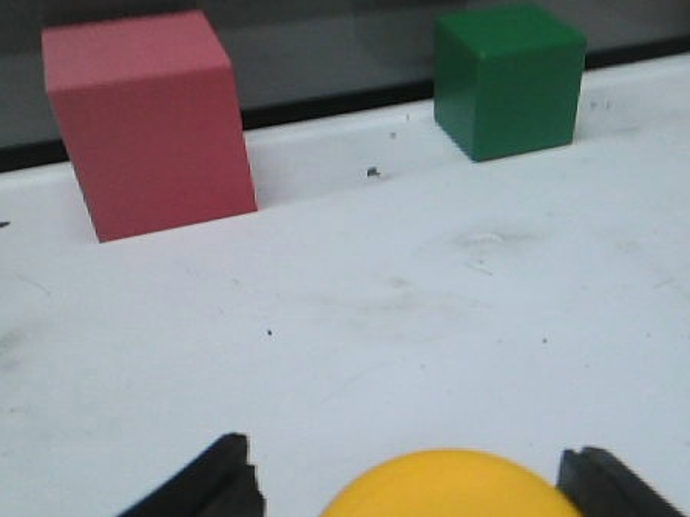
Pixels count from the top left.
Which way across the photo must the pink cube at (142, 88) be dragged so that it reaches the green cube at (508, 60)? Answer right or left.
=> right
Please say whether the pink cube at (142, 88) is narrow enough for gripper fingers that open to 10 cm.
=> yep
